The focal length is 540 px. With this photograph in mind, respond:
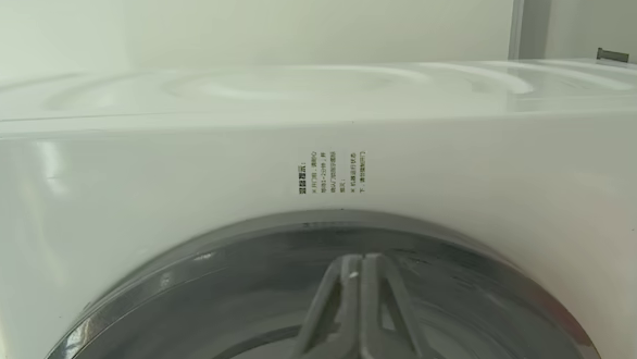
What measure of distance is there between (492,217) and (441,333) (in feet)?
0.327

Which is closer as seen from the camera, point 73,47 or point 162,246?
point 162,246

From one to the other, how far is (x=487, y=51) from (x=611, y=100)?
621 mm

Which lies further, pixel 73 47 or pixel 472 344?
pixel 73 47

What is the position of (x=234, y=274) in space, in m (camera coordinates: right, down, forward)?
(-0.060, 0.068, 0.384)

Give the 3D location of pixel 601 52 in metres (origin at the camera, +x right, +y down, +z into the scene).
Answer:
(0.467, -0.212, 0.871)

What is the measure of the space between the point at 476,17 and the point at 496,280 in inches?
29.07

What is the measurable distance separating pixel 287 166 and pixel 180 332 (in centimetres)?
14.7

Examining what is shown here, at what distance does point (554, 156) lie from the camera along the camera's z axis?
0.389 metres

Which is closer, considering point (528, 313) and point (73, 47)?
point (528, 313)

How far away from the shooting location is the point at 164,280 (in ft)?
1.257

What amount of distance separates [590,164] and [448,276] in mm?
140

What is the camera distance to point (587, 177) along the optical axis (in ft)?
1.295

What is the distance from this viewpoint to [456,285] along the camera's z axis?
0.386m

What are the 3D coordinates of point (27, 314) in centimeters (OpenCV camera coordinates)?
(-21.0, 9.9, 40.3)

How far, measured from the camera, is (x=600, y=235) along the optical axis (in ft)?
1.330

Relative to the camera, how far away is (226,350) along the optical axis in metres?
0.415

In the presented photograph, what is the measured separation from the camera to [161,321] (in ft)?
1.290

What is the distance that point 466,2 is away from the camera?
0.997 m

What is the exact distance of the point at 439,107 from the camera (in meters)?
0.414

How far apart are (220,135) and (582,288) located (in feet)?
1.012
